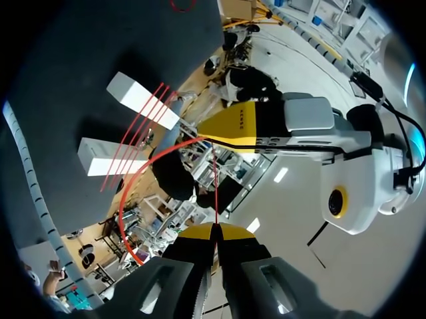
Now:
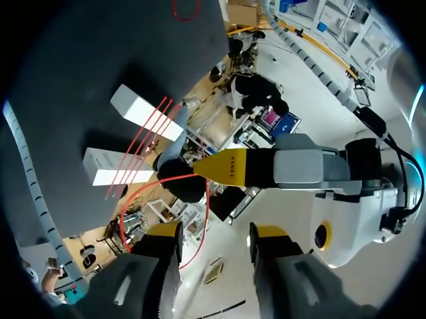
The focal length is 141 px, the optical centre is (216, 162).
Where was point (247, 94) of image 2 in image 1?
[242, 86]
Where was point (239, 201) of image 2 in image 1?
[235, 195]
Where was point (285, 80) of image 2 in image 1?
[280, 73]
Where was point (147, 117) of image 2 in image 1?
[143, 103]
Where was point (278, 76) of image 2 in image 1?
[273, 69]
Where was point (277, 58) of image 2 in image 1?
[272, 51]
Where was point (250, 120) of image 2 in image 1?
hidden
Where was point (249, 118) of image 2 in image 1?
hidden
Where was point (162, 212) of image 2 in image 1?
[158, 208]
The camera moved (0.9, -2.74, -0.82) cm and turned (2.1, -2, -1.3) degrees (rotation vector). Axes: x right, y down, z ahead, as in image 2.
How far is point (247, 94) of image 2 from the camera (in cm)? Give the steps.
Match in image 1: (242, 86)
Lens distortion: too large to triangulate
Estimated depth ≈ 161.4 cm
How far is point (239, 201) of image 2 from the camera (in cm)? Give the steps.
Match in image 1: (235, 195)
Lens distortion: small
Without the rotation = (235, 195) rotated by (-2.1, 2, 1.3) degrees = (239, 201)
Parallax in x = 239 - 239 = 0 px, too small to triangulate
Estimated depth ≈ 221.4 cm
